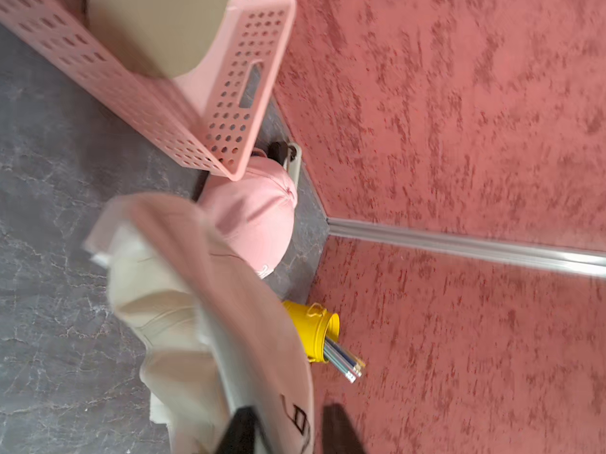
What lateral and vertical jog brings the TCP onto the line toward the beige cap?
left 126 mm, then up 131 mm
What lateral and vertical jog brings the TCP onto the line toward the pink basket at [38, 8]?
left 158 mm, then up 115 mm
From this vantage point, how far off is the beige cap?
309 mm
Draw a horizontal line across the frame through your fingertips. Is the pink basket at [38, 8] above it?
yes
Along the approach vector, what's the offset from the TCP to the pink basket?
183 mm
